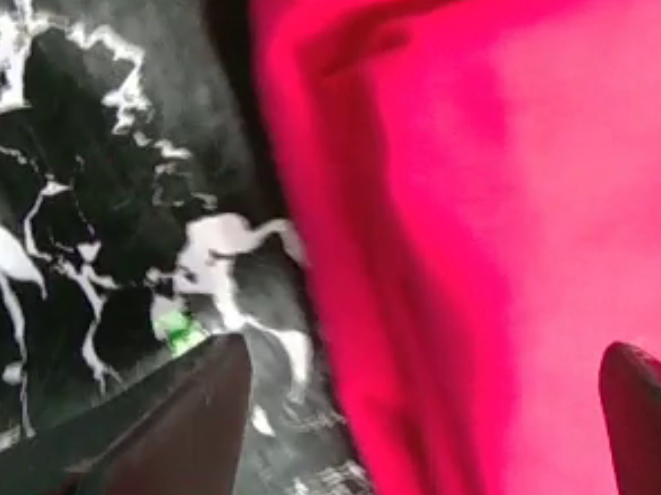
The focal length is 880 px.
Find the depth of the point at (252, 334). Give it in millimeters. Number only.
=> 165
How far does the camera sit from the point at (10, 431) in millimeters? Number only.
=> 146
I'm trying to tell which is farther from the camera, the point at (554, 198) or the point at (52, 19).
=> point at (554, 198)
